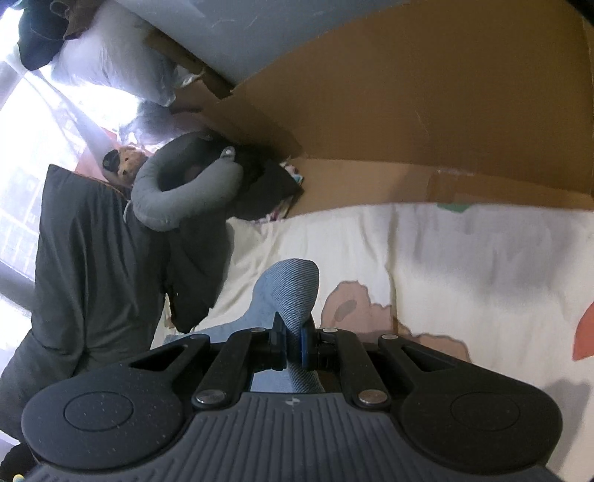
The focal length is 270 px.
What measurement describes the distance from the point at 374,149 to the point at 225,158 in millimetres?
337

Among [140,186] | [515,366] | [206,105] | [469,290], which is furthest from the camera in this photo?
[140,186]

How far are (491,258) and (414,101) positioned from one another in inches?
7.25

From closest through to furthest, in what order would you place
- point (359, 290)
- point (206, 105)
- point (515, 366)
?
1. point (515, 366)
2. point (359, 290)
3. point (206, 105)

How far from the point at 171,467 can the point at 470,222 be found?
31.0cm

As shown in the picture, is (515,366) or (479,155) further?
(479,155)

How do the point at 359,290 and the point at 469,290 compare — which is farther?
the point at 359,290

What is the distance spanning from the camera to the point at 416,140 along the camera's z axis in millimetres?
312

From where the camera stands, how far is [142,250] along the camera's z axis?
59.7 cm

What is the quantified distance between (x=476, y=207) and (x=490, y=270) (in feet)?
0.260

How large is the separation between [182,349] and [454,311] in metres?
0.239

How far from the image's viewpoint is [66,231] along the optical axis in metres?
0.528

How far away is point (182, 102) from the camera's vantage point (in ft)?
1.647

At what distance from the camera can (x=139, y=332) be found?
64.5cm

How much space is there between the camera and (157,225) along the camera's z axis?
530 mm

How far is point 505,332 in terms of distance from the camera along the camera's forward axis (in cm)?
18.1

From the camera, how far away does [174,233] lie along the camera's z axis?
1.821 ft

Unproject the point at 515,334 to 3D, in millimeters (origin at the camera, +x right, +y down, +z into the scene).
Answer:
(190, 70, 174)

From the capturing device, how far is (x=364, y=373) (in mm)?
65

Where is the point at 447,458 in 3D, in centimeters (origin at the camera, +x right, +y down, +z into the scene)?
(2.9, 3.9, 3.5)

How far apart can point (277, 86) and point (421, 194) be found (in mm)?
268

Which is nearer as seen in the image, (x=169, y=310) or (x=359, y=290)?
(x=359, y=290)

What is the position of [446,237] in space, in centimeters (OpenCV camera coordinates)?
(16.3, -1.6, 26.5)
